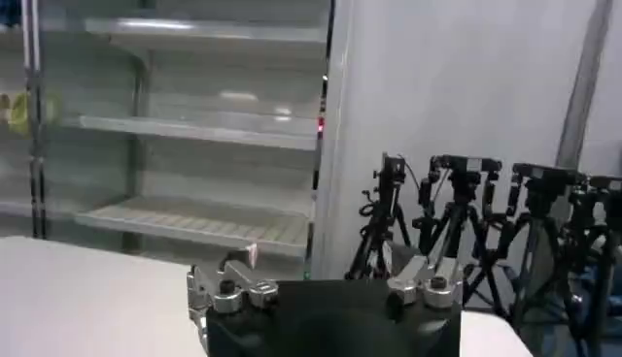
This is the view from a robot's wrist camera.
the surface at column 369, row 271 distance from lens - 1.16 m
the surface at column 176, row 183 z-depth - 1.53 m
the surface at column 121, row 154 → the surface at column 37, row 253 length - 0.79 m
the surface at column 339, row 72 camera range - 1.38 m
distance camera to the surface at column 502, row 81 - 1.48 m
